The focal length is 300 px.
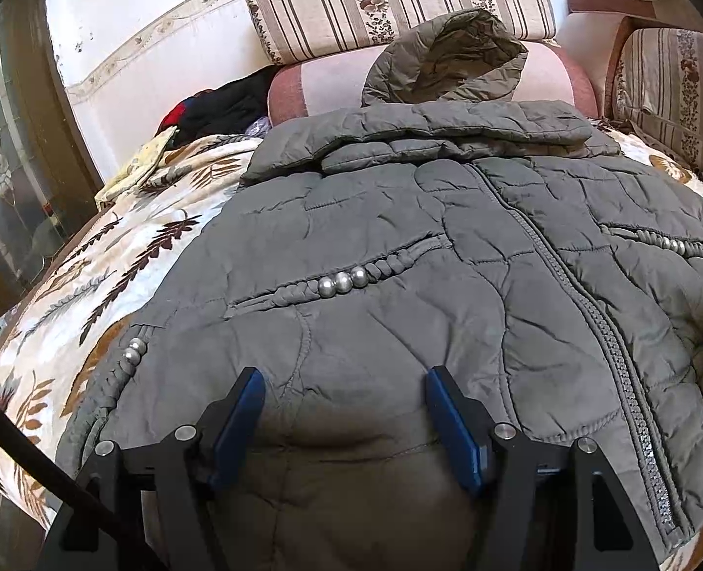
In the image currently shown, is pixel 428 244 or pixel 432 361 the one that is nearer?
pixel 432 361

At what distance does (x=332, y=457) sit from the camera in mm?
92

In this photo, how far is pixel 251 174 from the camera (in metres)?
0.31

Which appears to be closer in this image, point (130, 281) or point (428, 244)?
point (428, 244)

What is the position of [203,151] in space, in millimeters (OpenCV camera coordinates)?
(-352, -323, 604)

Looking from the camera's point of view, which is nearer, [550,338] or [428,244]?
[550,338]

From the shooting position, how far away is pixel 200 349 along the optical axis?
137mm

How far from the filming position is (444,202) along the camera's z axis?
206 millimetres

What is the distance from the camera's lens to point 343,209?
0.733 ft

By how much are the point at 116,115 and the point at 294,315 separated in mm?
1293

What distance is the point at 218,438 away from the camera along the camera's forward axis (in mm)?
68

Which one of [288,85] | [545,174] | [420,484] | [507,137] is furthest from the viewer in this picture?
[288,85]

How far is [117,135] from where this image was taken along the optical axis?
0.83m

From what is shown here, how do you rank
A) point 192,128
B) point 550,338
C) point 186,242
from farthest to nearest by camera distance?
1. point 192,128
2. point 186,242
3. point 550,338

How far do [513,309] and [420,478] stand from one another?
0.268ft

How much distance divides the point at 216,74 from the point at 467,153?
2.949 ft

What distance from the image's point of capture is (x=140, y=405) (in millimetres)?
109

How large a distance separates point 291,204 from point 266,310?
0.12 meters

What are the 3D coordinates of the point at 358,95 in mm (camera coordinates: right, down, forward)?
(15, -395, 534)

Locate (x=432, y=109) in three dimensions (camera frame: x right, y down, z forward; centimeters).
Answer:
(8.4, -18.2, 26.5)

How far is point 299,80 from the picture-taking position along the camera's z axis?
550mm

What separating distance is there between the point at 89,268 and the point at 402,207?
0.48 metres

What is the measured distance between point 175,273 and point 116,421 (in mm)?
131
